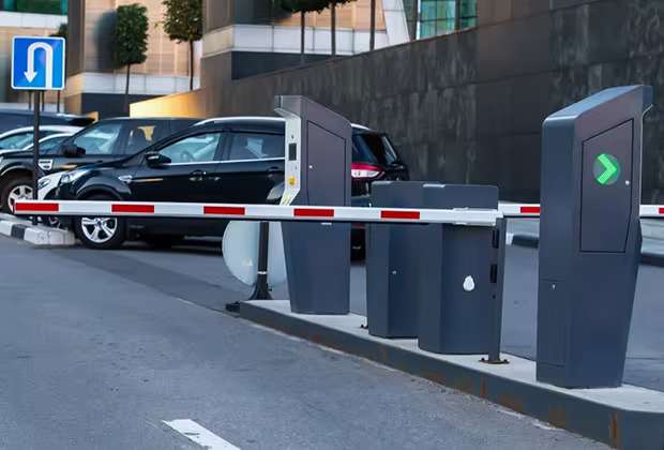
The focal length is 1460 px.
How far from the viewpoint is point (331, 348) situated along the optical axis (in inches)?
403

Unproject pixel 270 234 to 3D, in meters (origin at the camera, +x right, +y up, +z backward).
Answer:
(-0.52, -0.08, -12.32)

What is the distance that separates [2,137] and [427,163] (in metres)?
8.75

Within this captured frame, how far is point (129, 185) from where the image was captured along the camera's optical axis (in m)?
18.5

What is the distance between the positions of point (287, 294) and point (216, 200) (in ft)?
14.7

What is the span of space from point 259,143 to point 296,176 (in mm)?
7292

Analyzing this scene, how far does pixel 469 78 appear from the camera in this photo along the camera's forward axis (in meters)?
28.3

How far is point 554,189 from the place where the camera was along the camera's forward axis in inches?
296

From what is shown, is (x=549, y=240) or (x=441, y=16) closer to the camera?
(x=549, y=240)

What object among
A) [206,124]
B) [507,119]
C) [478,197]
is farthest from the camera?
[507,119]

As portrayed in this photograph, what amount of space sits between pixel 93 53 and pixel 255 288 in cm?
5502

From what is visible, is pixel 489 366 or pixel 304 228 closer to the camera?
pixel 489 366

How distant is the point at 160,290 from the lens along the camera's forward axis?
546 inches

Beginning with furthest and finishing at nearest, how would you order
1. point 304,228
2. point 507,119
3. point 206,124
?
point 507,119 > point 206,124 > point 304,228

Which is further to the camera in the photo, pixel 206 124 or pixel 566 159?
pixel 206 124

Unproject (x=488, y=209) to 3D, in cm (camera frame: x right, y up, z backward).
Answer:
(99, 10, -920)

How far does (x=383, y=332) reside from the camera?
9.78m

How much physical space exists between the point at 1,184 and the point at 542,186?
711 inches

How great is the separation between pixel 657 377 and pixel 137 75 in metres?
58.6

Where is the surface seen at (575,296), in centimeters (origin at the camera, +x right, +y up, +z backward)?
(125, -36, -747)

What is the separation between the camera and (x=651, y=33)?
2295 centimetres

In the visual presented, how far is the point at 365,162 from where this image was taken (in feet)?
55.8

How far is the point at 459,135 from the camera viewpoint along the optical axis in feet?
94.0
